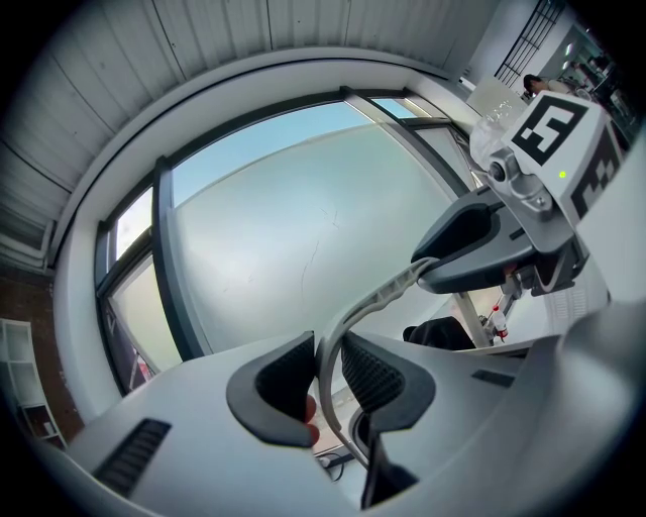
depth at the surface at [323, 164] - 81.5 centimetres
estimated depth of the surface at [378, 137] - 91.7 centimetres
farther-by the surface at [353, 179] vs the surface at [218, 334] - 22.4 centimetres
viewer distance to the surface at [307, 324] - 60.4 centimetres
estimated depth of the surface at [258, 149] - 83.6 centimetres
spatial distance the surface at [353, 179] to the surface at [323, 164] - 20.2 centimetres
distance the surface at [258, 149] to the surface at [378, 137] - 84.3 centimetres
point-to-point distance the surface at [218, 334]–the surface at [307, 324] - 42.1 centimetres
